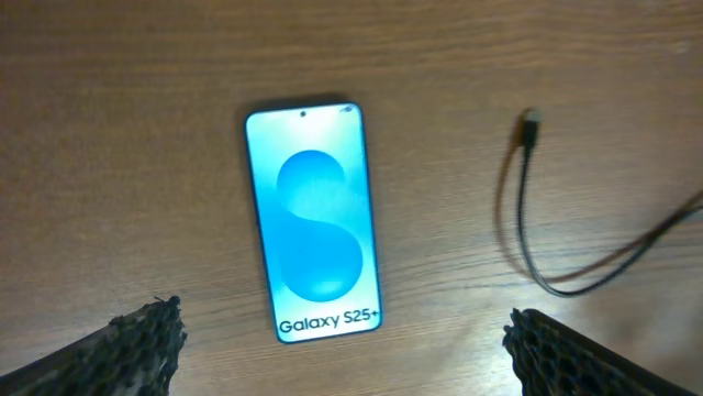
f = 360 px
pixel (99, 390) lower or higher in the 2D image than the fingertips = lower
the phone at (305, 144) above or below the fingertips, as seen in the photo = above
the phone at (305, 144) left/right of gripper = left
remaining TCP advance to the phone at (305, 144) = 15 centimeters
